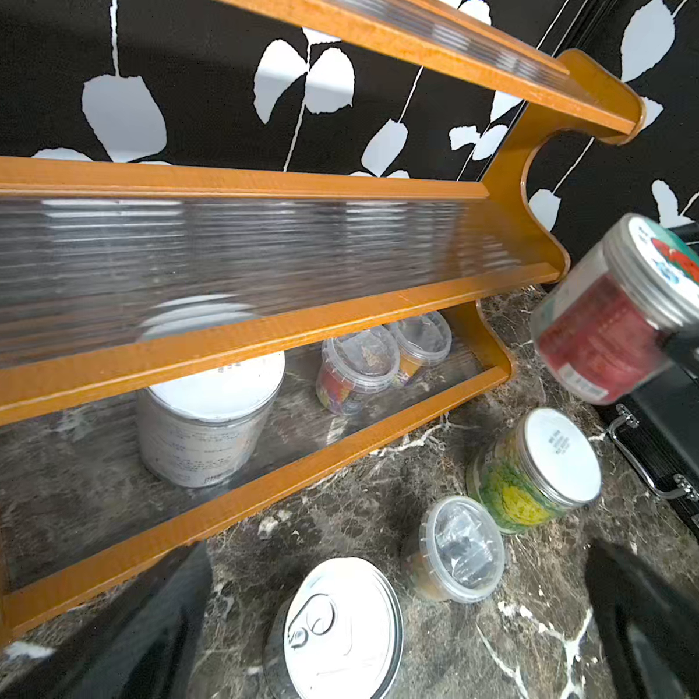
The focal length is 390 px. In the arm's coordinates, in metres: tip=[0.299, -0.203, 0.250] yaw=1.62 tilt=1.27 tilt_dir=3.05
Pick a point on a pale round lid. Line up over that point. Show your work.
Pale round lid: at (558, 447)
Where the gripper would land: (247, 675)
Gap right in the picture ≈ 0.220 m
Gap up in the picture ≈ 0.150 m
Picture right, in the arm's axes = (cos(yaw), sin(yaw)) = (cos(1.62), sin(1.62)) = (-0.049, 0.999)
Picture up, in the arm's axes = (-sin(yaw), cos(yaw)) = (-0.999, -0.049)
Move = gap right · picture right + gap up · picture up = 0.220 · (-0.049, 0.999) + 0.150 · (-0.999, -0.049) = (-0.161, 0.212) m
New position = tip + move = (0.299, -0.203) + (-0.161, 0.212) = (0.138, 0.009) m
Length of the move = √((-0.161)² + 0.212²) = 0.266 m
Already lined up (within 0.02 m)? 0.266 ≥ 0.02, so no
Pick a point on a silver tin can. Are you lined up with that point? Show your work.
Silver tin can: at (334, 644)
Where the gripper would land: (247, 675)
Gap right in the picture ≈ 0.037 m
Gap up in the picture ≈ 0.009 m
Picture right, in the arm's axes = (cos(yaw), sin(yaw)) = (cos(1.62), sin(1.62)) = (-0.049, 0.999)
Picture up, in the arm's axes = (-sin(yaw), cos(yaw)) = (-0.999, -0.049)
Move = gap right · picture right + gap up · picture up = 0.037 · (-0.049, 0.999) + 0.009 · (-0.999, -0.049) = (-0.011, 0.037) m
New position = tip + move = (0.299, -0.203) + (-0.011, 0.037) = (0.288, -0.166) m
Length of the move = √((-0.011)² + 0.037²) = 0.039 m
Lined up (within 0.02 m)? 0.039 ≥ 0.02, so no
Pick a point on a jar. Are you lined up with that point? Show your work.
Jar: at (640, 287)
Where the gripper would land: (247, 675)
Gap right in the picture ≈ 0.130 m
Gap up in the picture ≈ 0.133 m
Picture right, in the arm's axes = (cos(yaw), sin(yaw)) = (cos(1.62), sin(1.62)) = (-0.049, 0.999)
Picture up, in the arm's axes = (-sin(yaw), cos(yaw)) = (-0.999, -0.049)
Move = gap right · picture right + gap up · picture up = 0.130 · (-0.049, 0.999) + 0.133 · (-0.999, -0.049) = (-0.139, 0.123) m
New position = tip + move = (0.299, -0.203) + (-0.139, 0.123) = (0.160, -0.080) m
Length of the move = √((-0.139)² + 0.123²) = 0.186 m
Lined up (within 0.02 m)? 0.186 ≥ 0.02, so no
